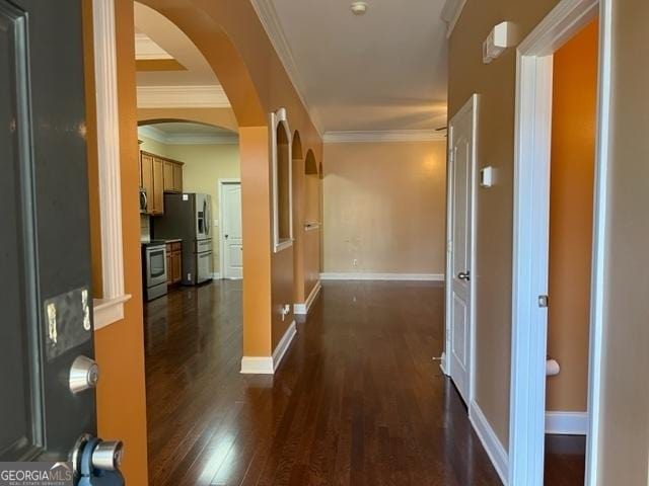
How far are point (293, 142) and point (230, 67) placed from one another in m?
2.30

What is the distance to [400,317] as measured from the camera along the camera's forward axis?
5492mm

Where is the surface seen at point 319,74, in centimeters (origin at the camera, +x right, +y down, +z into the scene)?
(-5, -188, 475)

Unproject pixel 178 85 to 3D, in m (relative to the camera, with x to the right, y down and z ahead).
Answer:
(-1.73, -1.88, 5.06)

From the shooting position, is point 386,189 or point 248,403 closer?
point 248,403

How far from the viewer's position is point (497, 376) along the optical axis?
7.37ft

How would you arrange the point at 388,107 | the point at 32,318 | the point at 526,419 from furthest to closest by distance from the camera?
1. the point at 388,107
2. the point at 526,419
3. the point at 32,318

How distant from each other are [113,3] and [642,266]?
5.59ft

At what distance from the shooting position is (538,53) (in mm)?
1812

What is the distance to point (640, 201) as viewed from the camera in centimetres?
110

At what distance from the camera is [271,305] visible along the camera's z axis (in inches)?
141

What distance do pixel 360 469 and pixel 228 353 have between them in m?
2.16

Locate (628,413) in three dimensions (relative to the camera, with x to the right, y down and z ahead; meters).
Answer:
(0.82, 0.46, 1.15)

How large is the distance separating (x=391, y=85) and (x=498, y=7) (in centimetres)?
305

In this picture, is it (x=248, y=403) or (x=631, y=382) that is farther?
(x=248, y=403)

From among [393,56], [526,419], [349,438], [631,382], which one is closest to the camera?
[631,382]

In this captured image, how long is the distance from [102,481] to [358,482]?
1.73m

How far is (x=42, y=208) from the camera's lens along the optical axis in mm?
574

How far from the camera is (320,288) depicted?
24.9 feet

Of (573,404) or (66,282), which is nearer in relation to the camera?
(66,282)

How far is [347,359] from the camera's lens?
153 inches

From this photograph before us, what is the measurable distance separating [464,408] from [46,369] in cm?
284

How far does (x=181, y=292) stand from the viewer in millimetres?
7383
